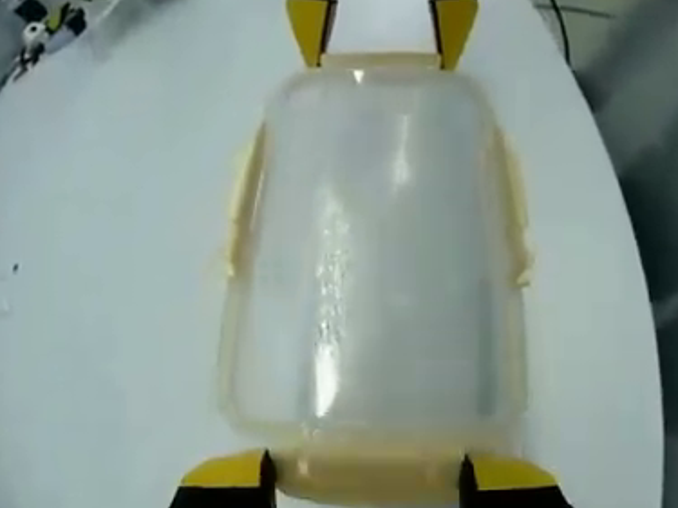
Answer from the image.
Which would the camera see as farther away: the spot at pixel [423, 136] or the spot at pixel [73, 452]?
The spot at pixel [73, 452] is deeper.

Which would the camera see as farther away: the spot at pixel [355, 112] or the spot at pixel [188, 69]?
The spot at pixel [188, 69] is deeper.

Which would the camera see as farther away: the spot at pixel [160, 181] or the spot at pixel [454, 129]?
The spot at pixel [160, 181] is deeper.

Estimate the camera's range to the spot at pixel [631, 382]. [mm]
The depth is 175 millimetres.

